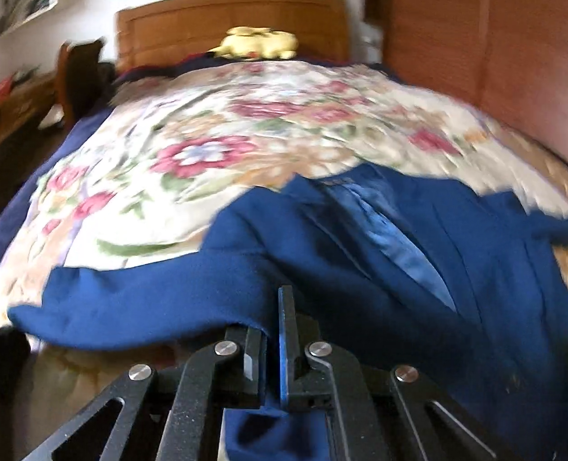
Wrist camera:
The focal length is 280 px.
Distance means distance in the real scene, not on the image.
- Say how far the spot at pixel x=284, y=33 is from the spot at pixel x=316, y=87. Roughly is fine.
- 57 cm.
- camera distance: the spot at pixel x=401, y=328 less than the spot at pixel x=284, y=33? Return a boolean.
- True
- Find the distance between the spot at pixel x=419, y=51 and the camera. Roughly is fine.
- 106 cm.
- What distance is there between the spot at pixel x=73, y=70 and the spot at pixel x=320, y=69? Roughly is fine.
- 115 cm.
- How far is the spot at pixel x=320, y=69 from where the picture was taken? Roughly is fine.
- 124 cm.
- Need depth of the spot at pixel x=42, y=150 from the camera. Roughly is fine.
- 74 cm.
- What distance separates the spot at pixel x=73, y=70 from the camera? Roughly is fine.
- 68 cm.
